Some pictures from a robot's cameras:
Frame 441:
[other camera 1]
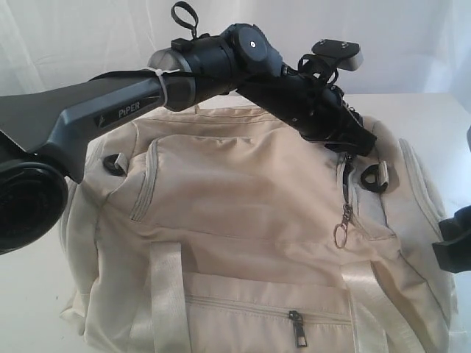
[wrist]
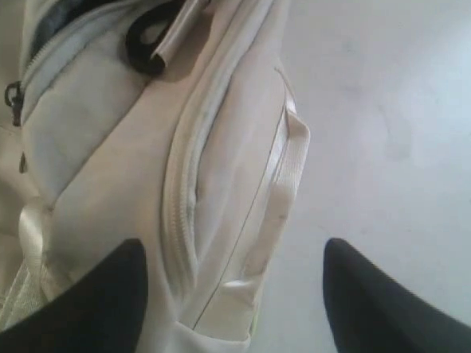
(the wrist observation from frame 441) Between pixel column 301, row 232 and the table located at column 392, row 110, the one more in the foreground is pixel column 301, row 232.
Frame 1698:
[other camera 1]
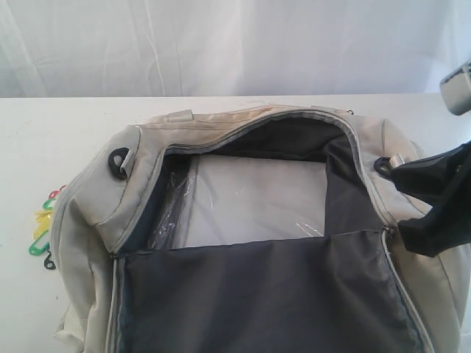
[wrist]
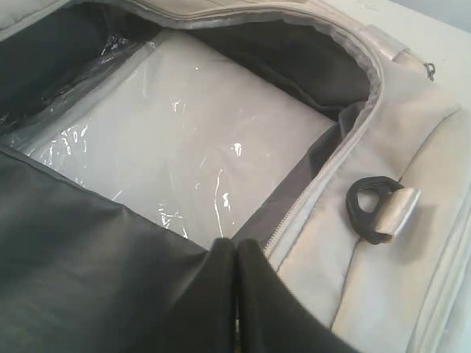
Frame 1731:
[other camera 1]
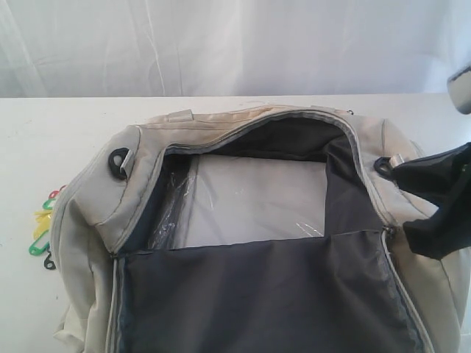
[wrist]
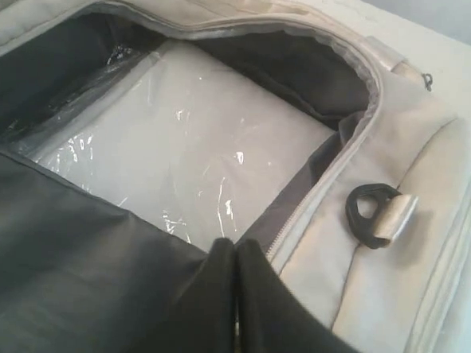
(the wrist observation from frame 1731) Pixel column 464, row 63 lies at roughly 55.8 cm from the camera.
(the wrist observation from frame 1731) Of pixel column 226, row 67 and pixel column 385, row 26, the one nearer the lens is pixel column 226, row 67.
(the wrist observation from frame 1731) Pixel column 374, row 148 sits 26.0 cm from the camera.
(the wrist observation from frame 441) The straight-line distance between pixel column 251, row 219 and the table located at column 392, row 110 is 19.7 cm.
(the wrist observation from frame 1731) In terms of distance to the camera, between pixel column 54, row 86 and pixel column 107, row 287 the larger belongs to pixel column 54, row 86.
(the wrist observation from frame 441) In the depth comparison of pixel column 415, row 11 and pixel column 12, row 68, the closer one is pixel column 12, row 68.
